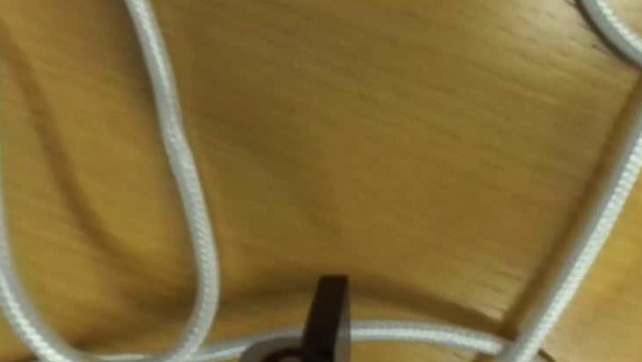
**in the picture how much farther away pixel x=242, y=312 is than pixel x=555, y=100
A rough figure will do.**
Along the viewing axis, pixel x=242, y=312 lies beyond pixel x=555, y=100 by 1 in.

**How far does pixel x=314, y=31 lie from the point of view of this shot? A rough figure will do.**
Pixel x=314, y=31 is at a depth of 7 in.

**So how far away from us is pixel x=416, y=321 in this picture? A rough figure will do.**
Pixel x=416, y=321 sits 7 in from the camera.

**Distance between pixel x=314, y=31 and pixel x=299, y=135 please
A rough figure will do.**
Pixel x=299, y=135 lies at a distance from pixel x=314, y=31 of about 1 in.

**What's the z-distance of pixel x=245, y=247 from the camera? A rough figure will do.**
Measured from the camera, pixel x=245, y=247 is 8 in away.

